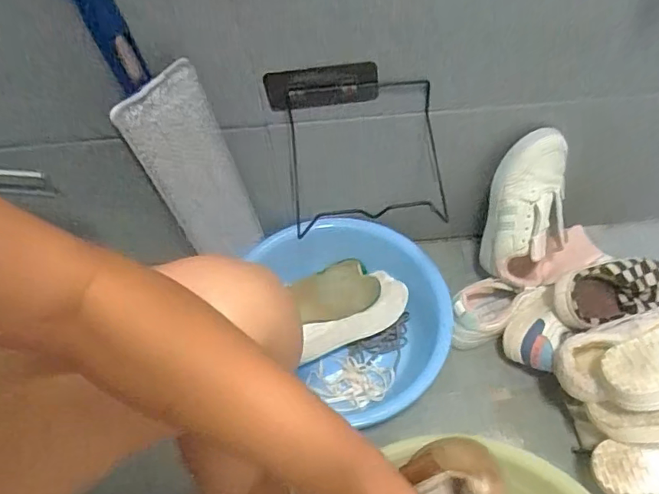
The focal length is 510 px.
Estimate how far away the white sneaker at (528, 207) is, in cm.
73.7
